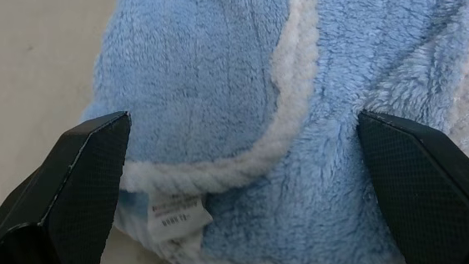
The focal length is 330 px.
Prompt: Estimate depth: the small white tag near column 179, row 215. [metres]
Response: 0.092 m

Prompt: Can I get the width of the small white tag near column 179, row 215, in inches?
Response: 0.5 in

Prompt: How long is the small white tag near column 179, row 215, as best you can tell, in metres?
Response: 0.018 m

